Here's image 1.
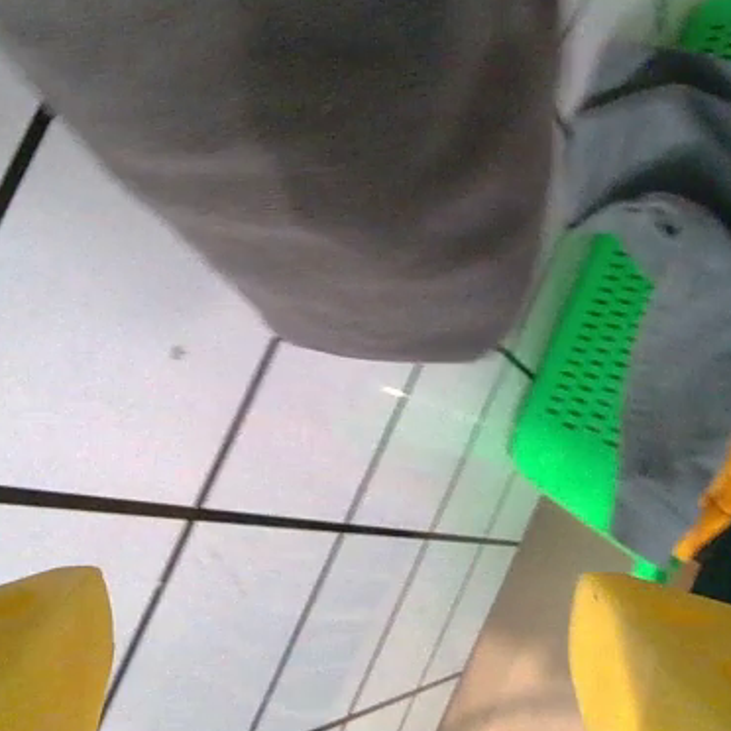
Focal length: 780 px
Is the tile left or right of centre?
Left.
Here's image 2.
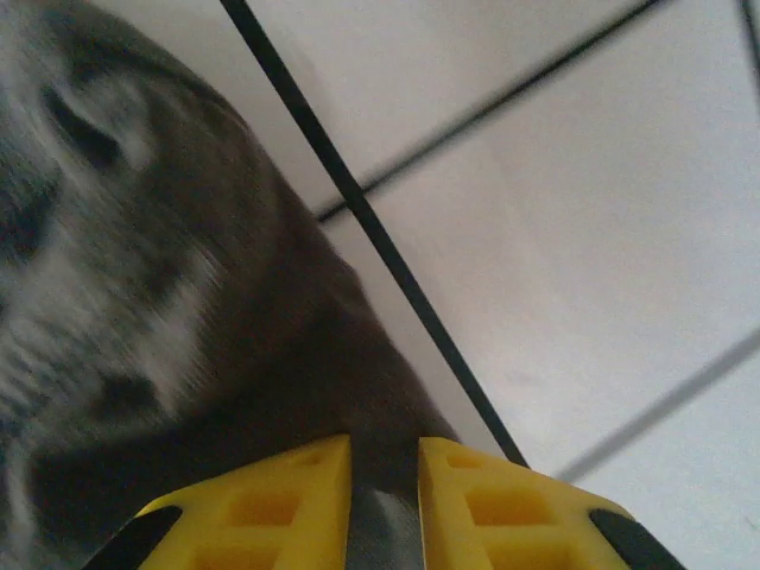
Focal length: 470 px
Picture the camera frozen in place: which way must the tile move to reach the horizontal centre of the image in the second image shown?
Left.
